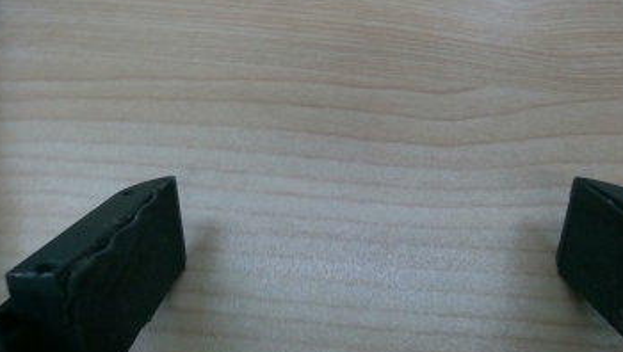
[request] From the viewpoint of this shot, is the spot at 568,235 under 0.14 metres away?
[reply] Yes
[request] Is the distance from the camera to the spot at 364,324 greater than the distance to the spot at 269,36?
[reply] No
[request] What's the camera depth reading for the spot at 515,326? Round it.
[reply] 0.09 metres
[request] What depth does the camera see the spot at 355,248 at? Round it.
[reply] 0.10 metres
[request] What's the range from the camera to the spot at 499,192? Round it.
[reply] 0.10 metres
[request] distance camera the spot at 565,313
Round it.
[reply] 0.09 metres
